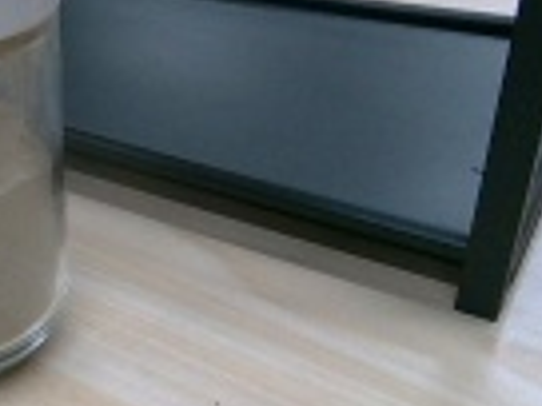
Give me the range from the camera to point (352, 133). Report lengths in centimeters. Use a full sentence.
Point (352, 133) appears at a camera distance of 30.9 cm.

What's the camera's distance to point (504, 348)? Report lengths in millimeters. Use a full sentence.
Point (504, 348) appears at a camera distance of 227 mm.

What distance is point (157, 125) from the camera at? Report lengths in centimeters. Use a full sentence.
In this image, the depth of point (157, 125) is roughly 30.3 cm.

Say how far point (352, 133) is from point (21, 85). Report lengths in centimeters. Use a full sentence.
Between point (352, 133) and point (21, 85), the distance is 16.1 cm.

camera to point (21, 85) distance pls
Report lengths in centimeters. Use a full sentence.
In this image, the depth of point (21, 85) is roughly 16.7 cm.

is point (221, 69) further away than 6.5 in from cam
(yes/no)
yes

